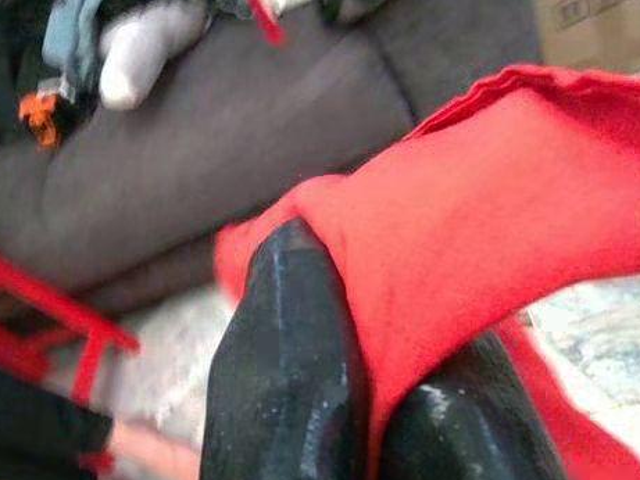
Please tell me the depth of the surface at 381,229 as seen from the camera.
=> 6.5cm
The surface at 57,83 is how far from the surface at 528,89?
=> 132.1cm
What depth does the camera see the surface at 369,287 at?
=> 6.2cm
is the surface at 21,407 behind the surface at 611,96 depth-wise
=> yes
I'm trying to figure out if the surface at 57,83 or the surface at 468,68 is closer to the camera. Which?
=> the surface at 468,68
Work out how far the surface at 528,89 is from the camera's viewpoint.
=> 7.0cm
